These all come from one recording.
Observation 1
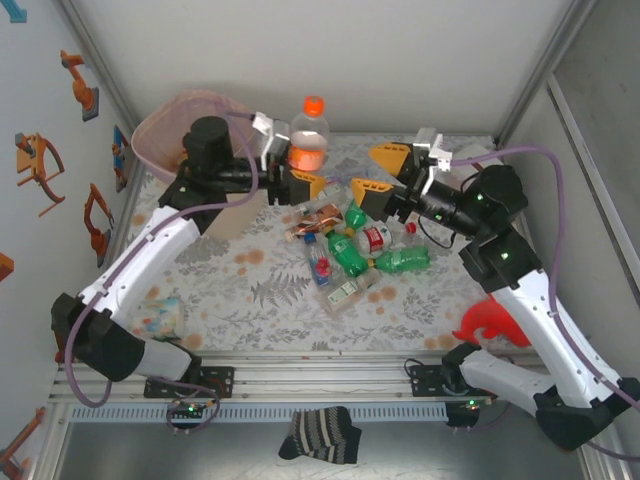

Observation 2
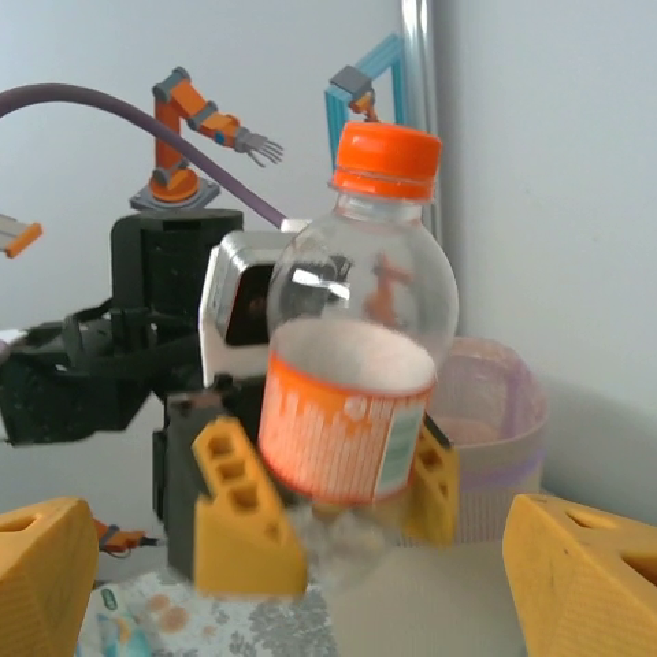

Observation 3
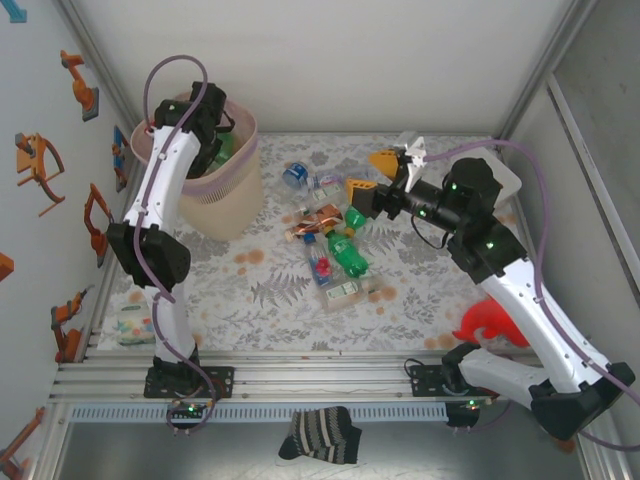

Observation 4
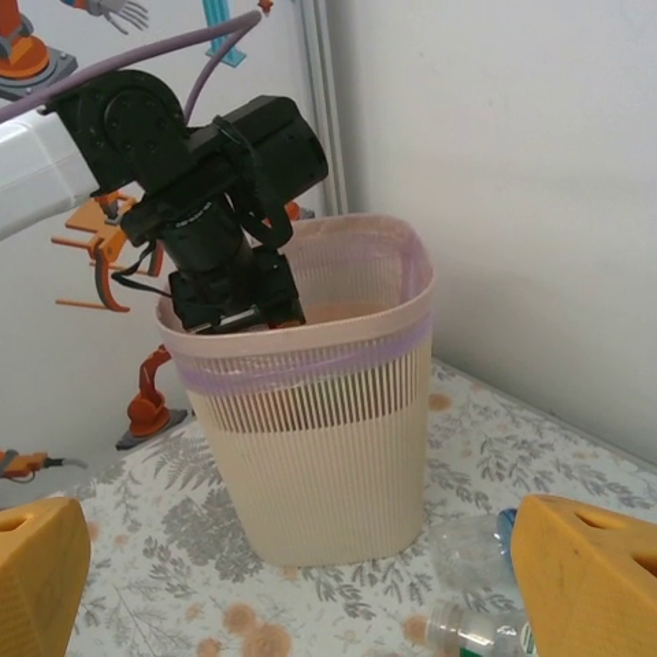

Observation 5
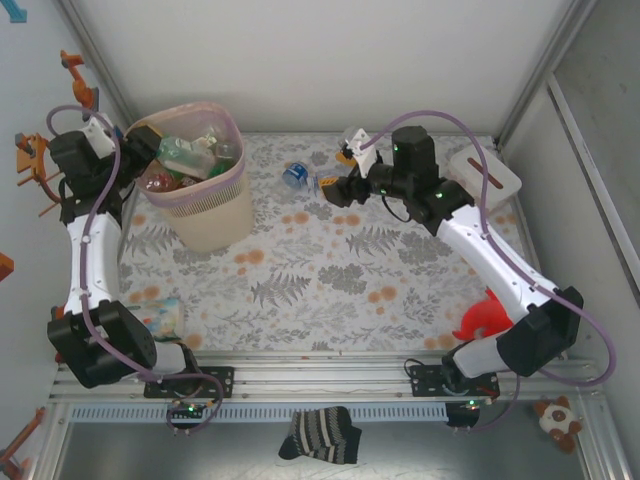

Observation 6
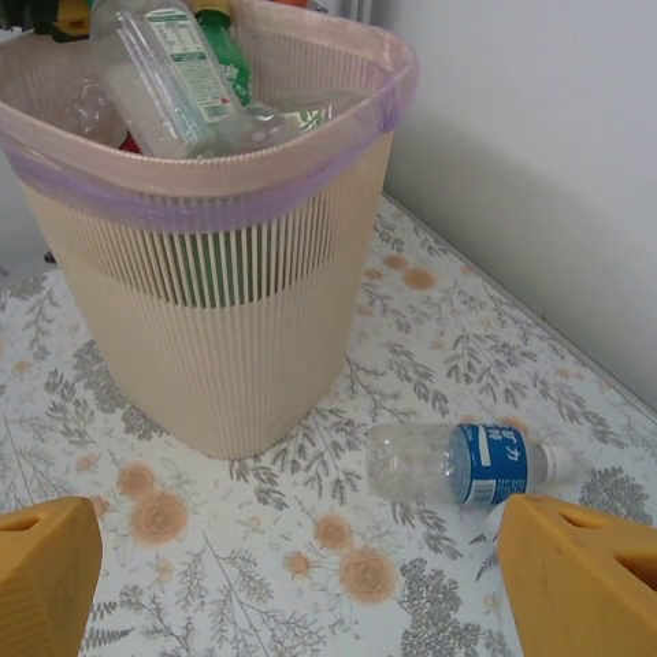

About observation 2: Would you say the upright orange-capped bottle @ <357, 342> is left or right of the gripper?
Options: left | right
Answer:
right
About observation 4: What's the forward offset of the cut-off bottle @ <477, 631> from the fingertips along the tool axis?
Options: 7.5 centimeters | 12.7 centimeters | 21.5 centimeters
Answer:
21.5 centimeters
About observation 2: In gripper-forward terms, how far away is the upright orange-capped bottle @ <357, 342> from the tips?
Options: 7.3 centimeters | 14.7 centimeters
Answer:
7.3 centimeters
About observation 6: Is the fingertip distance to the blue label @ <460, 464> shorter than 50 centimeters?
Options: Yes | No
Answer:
Yes
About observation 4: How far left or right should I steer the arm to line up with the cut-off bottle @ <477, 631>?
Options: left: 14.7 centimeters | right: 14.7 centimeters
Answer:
right: 14.7 centimeters
